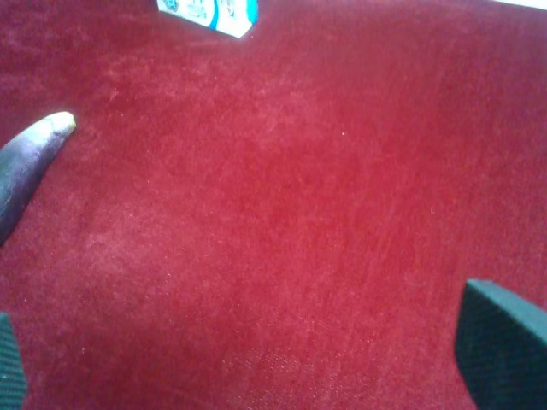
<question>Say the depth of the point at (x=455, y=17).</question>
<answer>~585 mm</answer>
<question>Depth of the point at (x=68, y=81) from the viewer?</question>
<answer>~526 mm</answer>
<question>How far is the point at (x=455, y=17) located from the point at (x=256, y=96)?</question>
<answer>~251 mm</answer>
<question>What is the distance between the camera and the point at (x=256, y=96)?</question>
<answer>~511 mm</answer>
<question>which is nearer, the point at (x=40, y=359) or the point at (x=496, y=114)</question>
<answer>The point at (x=40, y=359)</answer>
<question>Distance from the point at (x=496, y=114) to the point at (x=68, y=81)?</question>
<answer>~415 mm</answer>
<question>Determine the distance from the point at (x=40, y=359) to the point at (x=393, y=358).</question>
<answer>~244 mm</answer>
